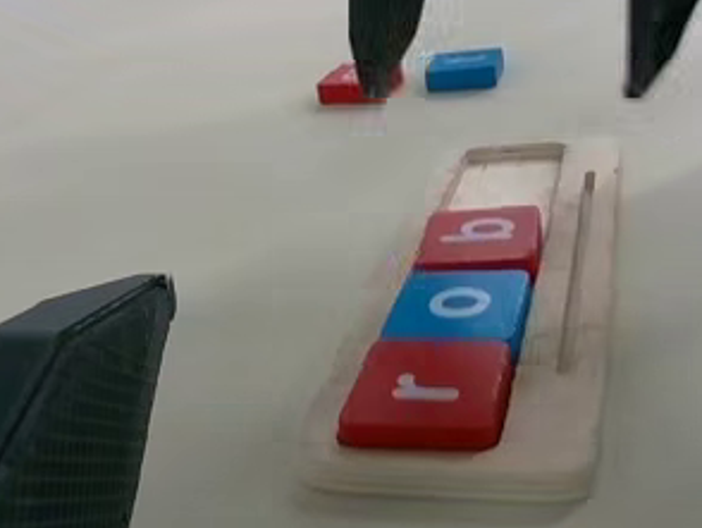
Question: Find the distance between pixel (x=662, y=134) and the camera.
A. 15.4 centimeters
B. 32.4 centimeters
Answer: B. 32.4 centimeters

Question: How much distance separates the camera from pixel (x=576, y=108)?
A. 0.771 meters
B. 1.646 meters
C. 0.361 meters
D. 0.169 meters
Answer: C. 0.361 meters

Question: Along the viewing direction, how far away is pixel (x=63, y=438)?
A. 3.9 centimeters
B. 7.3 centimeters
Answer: B. 7.3 centimeters

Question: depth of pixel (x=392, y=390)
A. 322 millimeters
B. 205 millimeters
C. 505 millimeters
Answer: B. 205 millimeters

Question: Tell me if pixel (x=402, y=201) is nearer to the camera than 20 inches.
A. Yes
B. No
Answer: A. Yes

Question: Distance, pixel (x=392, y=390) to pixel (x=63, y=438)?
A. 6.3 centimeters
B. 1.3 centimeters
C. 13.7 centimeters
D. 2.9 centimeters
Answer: C. 13.7 centimeters

